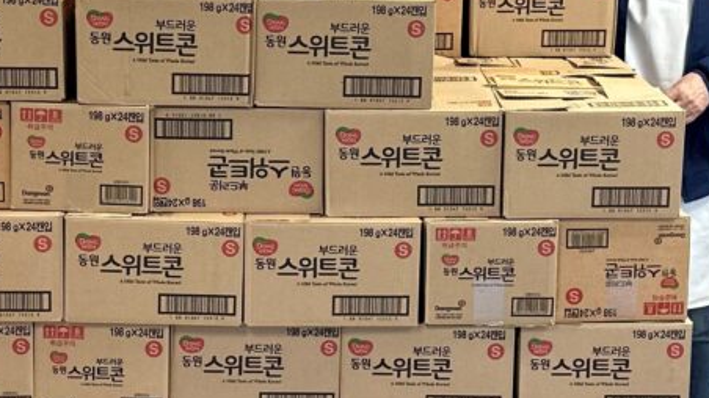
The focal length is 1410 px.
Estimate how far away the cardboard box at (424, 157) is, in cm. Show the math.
Edges: (324, 148), (501, 148)
Real size ≈ 24.7 cm
Size in pixels = 501 - 324 = 177 px
Distance = focal length × real size / size in pixels = 1410 × 24.7 / 177 = 196.8 cm
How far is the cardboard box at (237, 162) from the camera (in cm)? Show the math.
Edges: (150, 161), (324, 161)
Real size ≈ 24.2 cm
Size in pixels = 324 - 150 = 174 px
Distance = focal length × real size / size in pixels = 1410 × 24.2 / 174 = 196.1 cm
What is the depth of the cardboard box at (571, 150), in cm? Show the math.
Edges: (502, 140), (683, 140)
Real size ≈ 25.3 cm
Size in pixels = 683 - 502 = 181 px
Distance = focal length × real size / size in pixels = 1410 × 25.3 / 181 = 197.1 cm
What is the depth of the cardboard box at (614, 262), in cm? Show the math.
Edges: (557, 266), (689, 266)
Real size ≈ 18.7 cm
Size in pixels = 689 - 557 = 132 px
Distance = focal length × real size / size in pixels = 1410 × 18.7 / 132 = 199.8 cm
